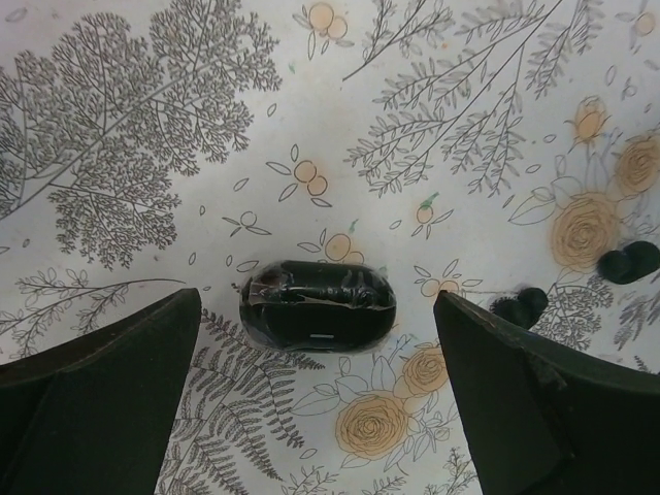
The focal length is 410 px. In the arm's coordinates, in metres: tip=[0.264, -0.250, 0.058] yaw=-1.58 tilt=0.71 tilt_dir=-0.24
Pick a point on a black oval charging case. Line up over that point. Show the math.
Black oval charging case: at (299, 304)
Spot straight below the gripper: (312, 290)
Error right in the image ≈ -0.006 m
Error up in the image ≈ -0.005 m
Image right, in the arm's axes = (cos(yaw), sin(yaw)) = (cos(-1.58), sin(-1.58)) = (-0.009, -1.000)
Image up, in the arm's axes = (-sin(yaw), cos(yaw)) = (1.000, -0.009)
Move = error right × image right + error up × image up = -0.006 × (-0.009, -1.000) + (-0.005) × (1.000, -0.009) = (-0.005, 0.006) m
New position = tip + move = (0.264, -0.250) + (-0.005, 0.006) = (0.259, -0.244) m
Length of the move = √((-0.005)² + 0.006²) = 0.008 m
Lined up to begin with (within 0.02 m)? 0.008 < 0.02, so yes
